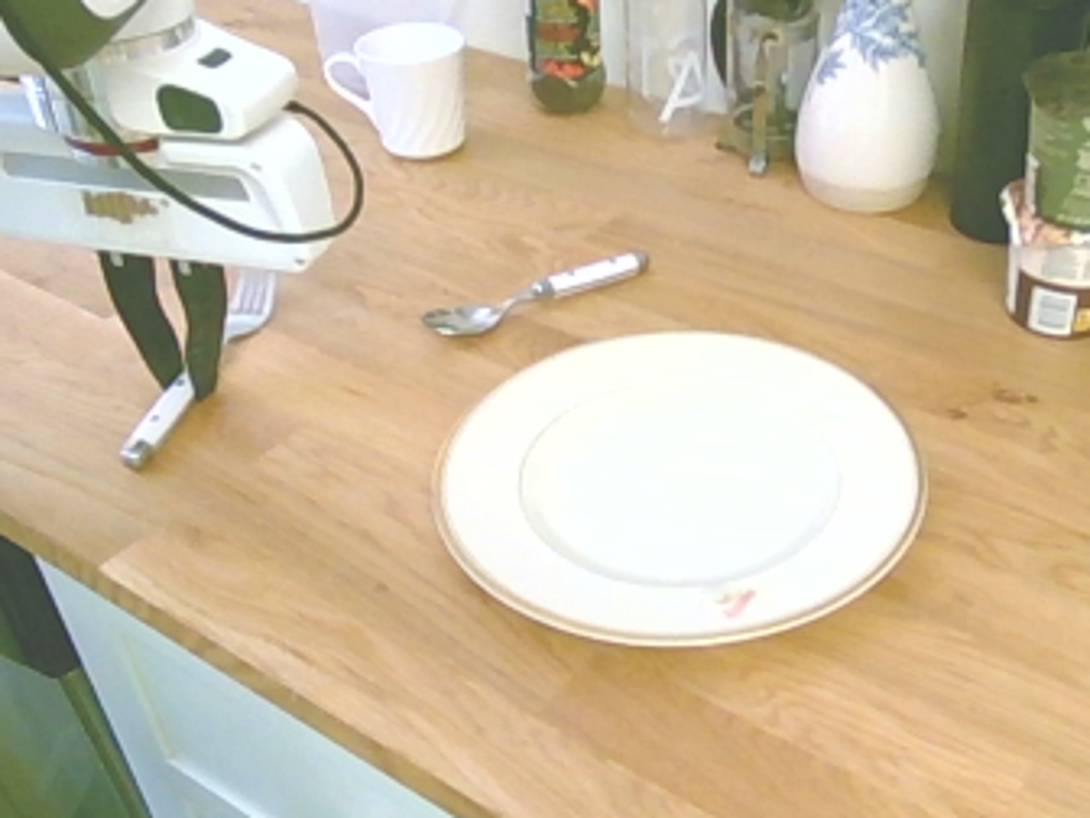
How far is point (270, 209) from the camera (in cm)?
65.4
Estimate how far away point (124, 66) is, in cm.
60.8
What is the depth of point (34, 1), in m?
0.502
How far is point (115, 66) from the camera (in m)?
0.607
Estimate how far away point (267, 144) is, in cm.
63.7
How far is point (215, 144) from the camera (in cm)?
63.0
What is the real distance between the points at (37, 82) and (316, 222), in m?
0.142
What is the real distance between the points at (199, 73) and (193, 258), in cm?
11.1
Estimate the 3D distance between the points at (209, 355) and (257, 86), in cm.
17.3
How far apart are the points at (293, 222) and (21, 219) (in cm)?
16.4
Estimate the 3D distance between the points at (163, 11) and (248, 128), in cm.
6.7
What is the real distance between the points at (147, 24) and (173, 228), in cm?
10.9
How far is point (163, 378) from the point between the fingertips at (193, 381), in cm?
1.7
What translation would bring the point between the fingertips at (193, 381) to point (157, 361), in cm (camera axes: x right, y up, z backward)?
-1.4, 1.0, 1.8
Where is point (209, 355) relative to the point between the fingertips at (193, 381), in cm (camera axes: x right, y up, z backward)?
2.0, 1.3, 2.7
